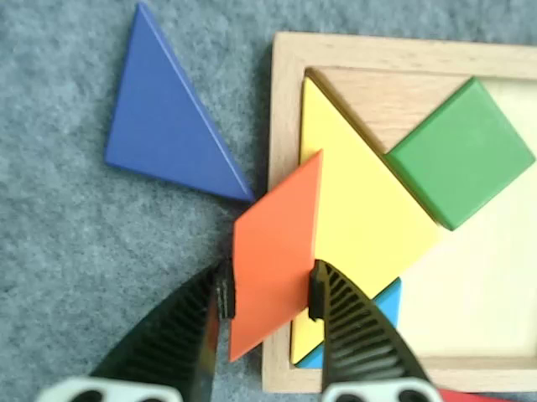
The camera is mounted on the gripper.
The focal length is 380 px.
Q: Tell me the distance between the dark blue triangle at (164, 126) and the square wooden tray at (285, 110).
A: 3.6 cm.
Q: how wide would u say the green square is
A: 3.7 cm.
